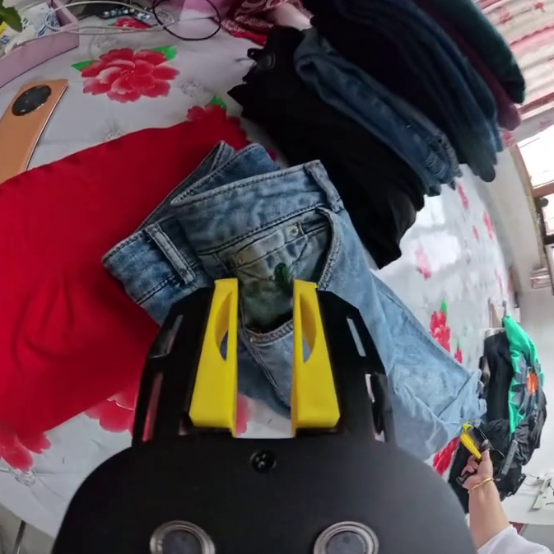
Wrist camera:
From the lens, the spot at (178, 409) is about 6 centimeters away.
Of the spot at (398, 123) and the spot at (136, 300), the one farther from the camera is the spot at (398, 123).
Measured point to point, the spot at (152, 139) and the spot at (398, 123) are 30 centimeters apart.
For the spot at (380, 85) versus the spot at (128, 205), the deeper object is the spot at (380, 85).
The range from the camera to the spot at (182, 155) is 21 centimeters.
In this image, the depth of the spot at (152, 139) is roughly 19 centimeters.
